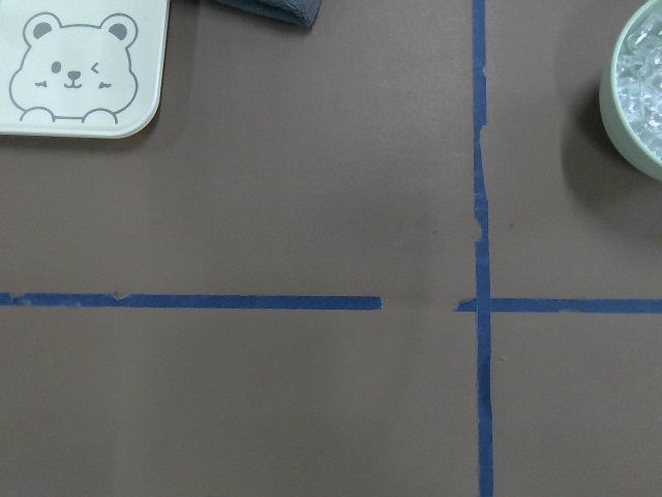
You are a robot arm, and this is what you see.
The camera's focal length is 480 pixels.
camera-to-spot at pixel (175, 274) distance - 35.3 cm
depth to the spot at pixel (58, 24) - 37.8 cm
the spot at pixel (30, 33) camera range - 37.8 cm
3D dist the spot at pixel (439, 395) to the spot at pixel (175, 274) - 20.9 cm
Distance (the spot at pixel (30, 33), the spot at pixel (58, 24)) - 2.4 cm
the spot at pixel (405, 478) distance to camera - 33.0 cm
3D dist the spot at pixel (284, 297) to the spot at pixel (162, 122) - 16.5 cm
